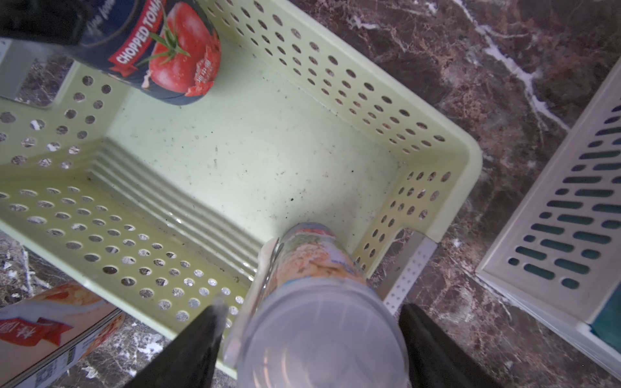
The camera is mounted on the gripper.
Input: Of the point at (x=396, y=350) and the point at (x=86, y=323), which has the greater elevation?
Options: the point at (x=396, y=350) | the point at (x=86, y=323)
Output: the point at (x=396, y=350)
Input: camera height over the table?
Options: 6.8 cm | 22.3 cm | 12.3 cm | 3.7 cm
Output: 22.3 cm
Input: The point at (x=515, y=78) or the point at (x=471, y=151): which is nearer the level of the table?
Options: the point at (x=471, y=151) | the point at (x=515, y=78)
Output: the point at (x=515, y=78)
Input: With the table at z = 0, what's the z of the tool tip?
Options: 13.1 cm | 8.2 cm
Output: 13.1 cm
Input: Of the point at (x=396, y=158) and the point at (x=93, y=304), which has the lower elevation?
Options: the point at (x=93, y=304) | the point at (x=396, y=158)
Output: the point at (x=396, y=158)
